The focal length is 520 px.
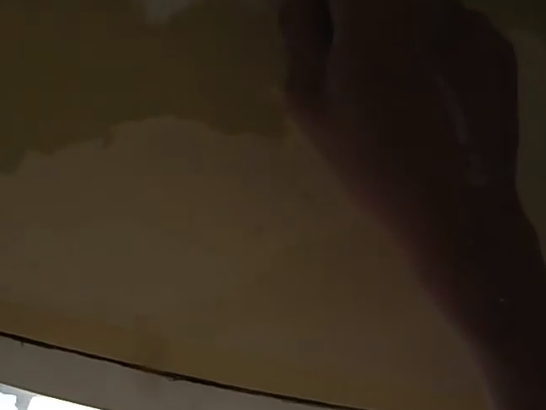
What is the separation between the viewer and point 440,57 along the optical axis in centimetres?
15.2

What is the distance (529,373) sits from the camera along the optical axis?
7.35 inches

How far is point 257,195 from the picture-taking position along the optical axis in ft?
0.811

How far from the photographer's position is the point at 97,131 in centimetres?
23.7
